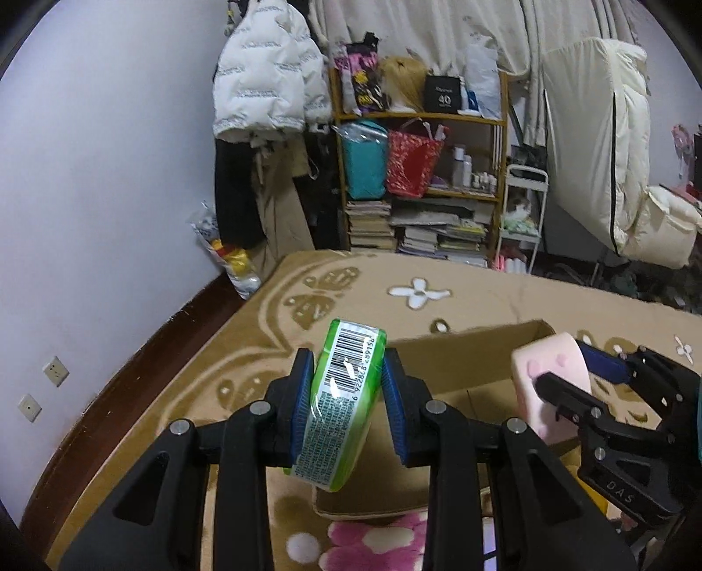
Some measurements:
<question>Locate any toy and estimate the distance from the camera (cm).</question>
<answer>(549, 377), 12 centimeters</answer>
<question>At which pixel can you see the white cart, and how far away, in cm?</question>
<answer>(522, 211), 96 centimeters</answer>
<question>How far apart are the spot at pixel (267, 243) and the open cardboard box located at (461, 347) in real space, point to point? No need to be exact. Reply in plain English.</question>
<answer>The distance is about 104 centimeters.</answer>
